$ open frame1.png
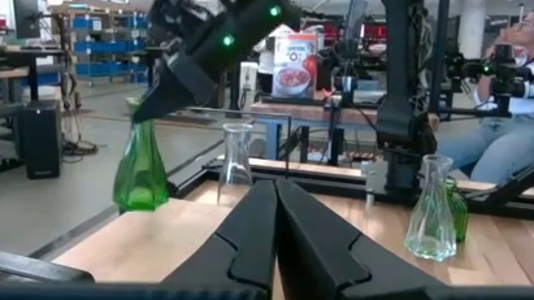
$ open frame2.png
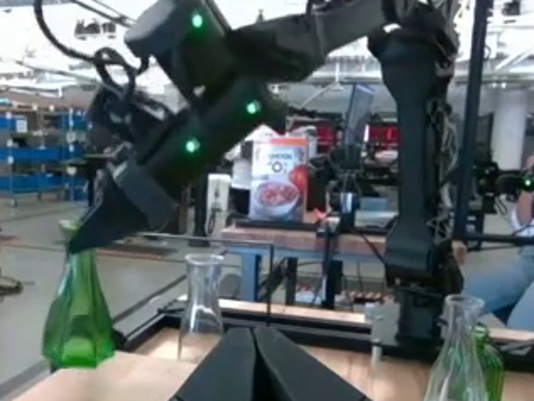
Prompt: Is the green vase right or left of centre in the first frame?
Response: left

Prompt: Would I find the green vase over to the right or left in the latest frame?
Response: left

